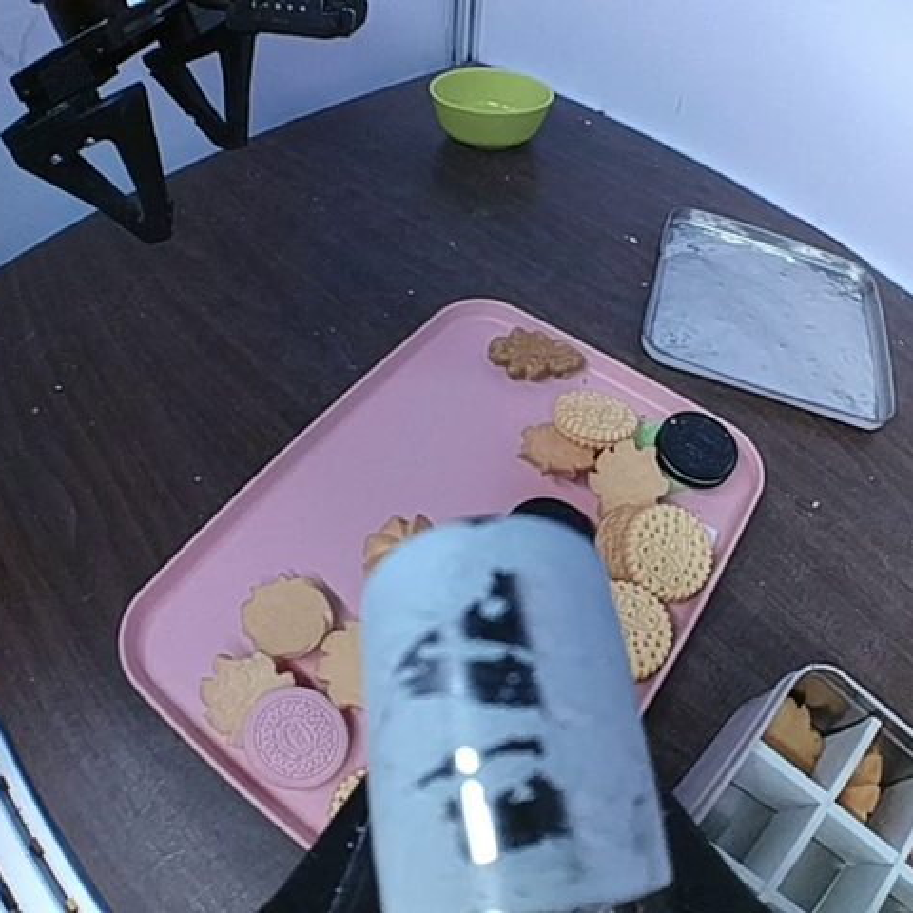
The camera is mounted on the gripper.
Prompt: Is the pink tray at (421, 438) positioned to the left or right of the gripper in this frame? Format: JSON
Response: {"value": "left"}

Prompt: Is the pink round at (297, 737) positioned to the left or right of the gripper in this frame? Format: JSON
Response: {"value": "left"}

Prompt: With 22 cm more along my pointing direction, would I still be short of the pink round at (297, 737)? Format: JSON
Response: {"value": false}

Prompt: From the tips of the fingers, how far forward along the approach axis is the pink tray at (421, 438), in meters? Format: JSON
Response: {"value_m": 0.262}

